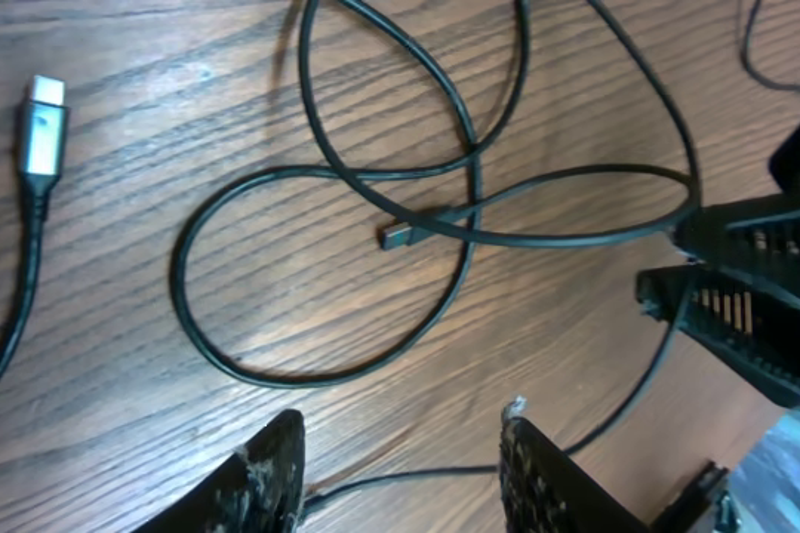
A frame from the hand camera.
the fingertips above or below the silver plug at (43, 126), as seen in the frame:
below
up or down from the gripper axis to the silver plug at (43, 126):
up
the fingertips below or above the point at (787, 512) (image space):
above
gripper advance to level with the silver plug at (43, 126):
7.0 centimetres
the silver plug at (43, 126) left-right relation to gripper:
left
